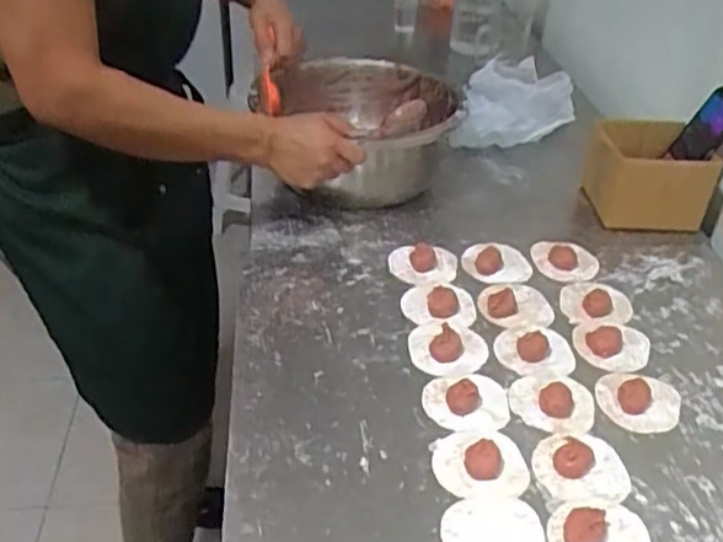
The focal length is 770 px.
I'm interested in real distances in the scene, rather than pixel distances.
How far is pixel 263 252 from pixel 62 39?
32.2 centimetres

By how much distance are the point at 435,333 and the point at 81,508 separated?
1.100 meters

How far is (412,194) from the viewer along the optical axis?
3.541 ft

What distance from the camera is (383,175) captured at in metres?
0.998

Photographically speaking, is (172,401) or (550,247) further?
(172,401)

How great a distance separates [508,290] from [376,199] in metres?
0.270

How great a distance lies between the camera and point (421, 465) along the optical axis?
0.674 meters

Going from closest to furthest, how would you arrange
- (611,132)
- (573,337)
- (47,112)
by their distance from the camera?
(573,337), (47,112), (611,132)

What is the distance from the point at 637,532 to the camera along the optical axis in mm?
613

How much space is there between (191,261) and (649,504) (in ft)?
2.260

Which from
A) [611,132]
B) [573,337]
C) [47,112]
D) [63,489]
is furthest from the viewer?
[63,489]

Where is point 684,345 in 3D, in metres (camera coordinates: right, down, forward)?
(0.348, 0.081, 0.814)

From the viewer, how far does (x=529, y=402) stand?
0.733 meters

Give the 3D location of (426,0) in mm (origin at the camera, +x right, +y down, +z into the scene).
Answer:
(133, -549, 1601)

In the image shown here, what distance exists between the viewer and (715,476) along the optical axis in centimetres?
66.6

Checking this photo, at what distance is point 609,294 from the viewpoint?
867mm

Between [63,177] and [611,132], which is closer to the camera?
[63,177]

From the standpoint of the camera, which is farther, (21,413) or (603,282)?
(21,413)

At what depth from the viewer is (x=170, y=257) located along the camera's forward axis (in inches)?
42.04

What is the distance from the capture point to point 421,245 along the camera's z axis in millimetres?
913

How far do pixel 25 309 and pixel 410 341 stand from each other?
1.359 m

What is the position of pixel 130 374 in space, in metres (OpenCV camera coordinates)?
(-0.340, 0.153, 1.132)

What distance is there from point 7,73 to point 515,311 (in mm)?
633
